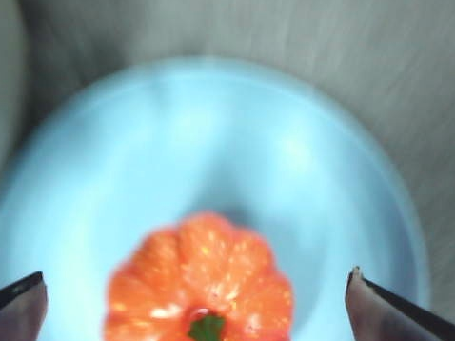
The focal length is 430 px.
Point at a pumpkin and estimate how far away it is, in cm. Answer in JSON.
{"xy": [202, 294], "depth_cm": 15.8}
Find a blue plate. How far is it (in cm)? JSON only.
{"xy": [168, 140], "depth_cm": 22.4}
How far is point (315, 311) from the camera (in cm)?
21.1
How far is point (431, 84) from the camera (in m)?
0.223
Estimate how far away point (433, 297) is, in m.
0.211
